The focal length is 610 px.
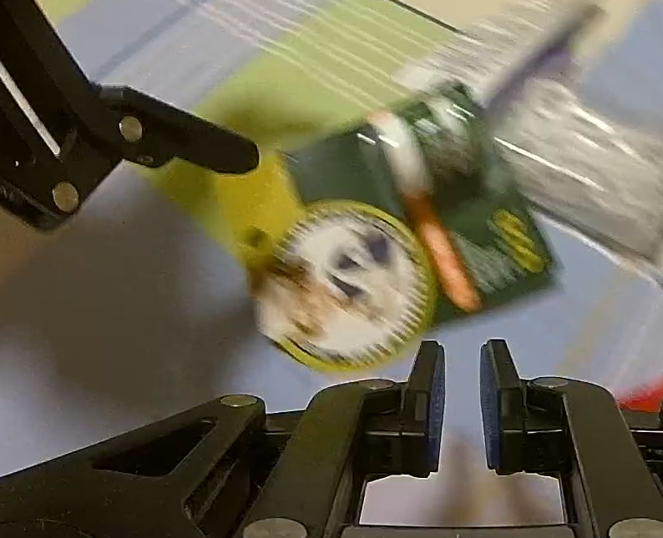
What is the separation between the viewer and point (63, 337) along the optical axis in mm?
247

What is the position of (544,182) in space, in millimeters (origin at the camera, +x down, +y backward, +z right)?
(-34, -238, 85)

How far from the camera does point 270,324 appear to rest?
23.9cm

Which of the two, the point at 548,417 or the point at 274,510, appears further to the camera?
the point at 548,417

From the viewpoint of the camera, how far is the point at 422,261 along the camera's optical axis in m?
0.231

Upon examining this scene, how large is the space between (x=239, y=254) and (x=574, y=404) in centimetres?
18.6

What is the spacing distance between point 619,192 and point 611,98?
74 millimetres

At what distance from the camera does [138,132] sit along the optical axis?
6.77 inches

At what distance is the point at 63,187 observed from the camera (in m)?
0.155

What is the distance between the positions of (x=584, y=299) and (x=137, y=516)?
203 mm

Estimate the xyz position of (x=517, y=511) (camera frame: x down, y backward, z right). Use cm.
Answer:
(8.3, -19.3, 5.9)

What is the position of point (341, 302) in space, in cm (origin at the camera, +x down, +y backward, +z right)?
(1.3, -23.8, 0.4)

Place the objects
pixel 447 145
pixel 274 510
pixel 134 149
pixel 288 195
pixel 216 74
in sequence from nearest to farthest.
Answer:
pixel 274 510 < pixel 134 149 < pixel 447 145 < pixel 288 195 < pixel 216 74

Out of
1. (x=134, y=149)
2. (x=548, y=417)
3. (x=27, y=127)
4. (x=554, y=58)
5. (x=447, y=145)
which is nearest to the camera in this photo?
(x=548, y=417)

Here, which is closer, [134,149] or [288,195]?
[134,149]

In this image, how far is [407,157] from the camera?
22.1 centimetres

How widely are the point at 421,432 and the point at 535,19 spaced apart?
23.8 cm

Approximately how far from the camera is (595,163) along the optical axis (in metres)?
0.234

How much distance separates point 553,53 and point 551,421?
9.09 inches

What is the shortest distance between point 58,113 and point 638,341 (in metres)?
0.210

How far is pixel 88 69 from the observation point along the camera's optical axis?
327 millimetres

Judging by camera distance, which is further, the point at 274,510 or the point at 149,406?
the point at 149,406

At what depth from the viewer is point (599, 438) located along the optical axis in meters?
0.076
